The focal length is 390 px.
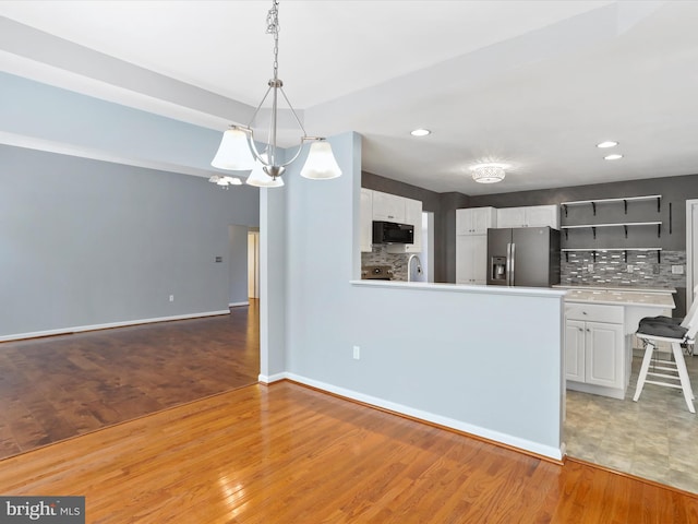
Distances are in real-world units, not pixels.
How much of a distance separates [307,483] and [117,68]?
2856mm

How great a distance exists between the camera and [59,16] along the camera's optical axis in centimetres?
214

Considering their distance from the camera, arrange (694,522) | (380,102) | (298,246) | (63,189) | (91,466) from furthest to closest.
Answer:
(63,189), (298,246), (380,102), (91,466), (694,522)

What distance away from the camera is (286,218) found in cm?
391

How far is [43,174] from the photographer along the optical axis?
587 centimetres

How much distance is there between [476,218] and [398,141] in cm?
324

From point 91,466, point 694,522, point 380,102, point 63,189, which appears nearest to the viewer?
point 694,522

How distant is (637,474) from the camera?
7.43ft

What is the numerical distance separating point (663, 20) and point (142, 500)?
135 inches

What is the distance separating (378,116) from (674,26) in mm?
1791

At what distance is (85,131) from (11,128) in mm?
401

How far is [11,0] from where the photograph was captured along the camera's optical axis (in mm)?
2002

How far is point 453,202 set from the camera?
6738 millimetres

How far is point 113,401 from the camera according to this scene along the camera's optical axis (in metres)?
3.37

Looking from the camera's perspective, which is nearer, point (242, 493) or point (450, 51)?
point (242, 493)

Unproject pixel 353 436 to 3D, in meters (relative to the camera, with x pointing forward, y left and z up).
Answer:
(2.72, -0.03, -1.22)

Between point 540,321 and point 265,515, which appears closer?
point 265,515

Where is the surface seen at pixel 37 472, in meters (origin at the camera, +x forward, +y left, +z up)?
(2.24, 1.80, -1.21)

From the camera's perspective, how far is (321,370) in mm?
3672

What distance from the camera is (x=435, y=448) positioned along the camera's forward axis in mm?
2559

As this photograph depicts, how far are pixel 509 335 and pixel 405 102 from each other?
1.79 meters

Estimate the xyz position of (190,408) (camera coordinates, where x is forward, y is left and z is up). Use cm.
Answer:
(320, 131, -121)

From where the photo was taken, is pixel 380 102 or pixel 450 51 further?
pixel 380 102
